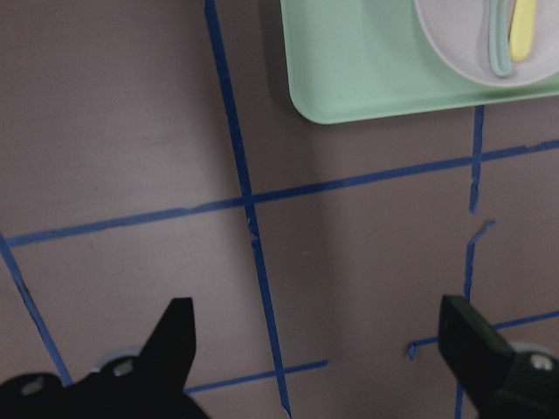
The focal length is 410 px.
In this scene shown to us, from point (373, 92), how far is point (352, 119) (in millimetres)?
35

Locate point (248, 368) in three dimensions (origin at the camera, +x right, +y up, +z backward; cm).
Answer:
(-4.6, -19.5, -49.5)

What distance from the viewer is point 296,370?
507mm

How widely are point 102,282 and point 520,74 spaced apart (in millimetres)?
458

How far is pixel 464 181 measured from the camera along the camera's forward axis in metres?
0.432

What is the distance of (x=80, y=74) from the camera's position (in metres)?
0.339

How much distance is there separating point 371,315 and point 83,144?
1.181 ft

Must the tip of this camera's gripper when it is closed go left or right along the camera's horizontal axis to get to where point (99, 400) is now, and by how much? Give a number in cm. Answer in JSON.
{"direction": "left", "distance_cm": 5.3}

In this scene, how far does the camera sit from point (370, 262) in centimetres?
45.7

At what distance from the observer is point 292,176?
1.322 ft

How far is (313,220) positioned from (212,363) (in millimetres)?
215

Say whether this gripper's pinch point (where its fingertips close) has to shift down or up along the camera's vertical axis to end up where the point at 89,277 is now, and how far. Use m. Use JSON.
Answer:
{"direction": "down", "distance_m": 0.031}

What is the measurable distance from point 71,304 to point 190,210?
0.539ft

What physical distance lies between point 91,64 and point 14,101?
0.073 metres

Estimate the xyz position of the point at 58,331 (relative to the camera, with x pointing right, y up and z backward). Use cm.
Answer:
(-24.4, -13.2, -43.6)

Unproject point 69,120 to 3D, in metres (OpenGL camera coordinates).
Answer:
(-0.188, 0.076, -0.353)

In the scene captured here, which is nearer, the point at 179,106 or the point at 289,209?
the point at 179,106

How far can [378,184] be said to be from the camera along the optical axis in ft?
1.376

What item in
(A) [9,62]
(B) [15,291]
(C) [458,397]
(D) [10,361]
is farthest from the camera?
(C) [458,397]

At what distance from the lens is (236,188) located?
0.399 metres

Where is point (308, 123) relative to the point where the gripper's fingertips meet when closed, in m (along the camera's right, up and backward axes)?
(0.009, 0.118, -0.224)

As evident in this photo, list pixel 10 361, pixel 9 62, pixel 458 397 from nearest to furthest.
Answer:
pixel 9 62 → pixel 10 361 → pixel 458 397

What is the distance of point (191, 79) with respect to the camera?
35.3cm

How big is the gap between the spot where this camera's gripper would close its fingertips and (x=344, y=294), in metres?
0.322

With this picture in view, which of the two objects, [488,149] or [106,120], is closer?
[106,120]

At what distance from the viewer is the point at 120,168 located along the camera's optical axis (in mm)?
375

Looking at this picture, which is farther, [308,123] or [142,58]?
[308,123]
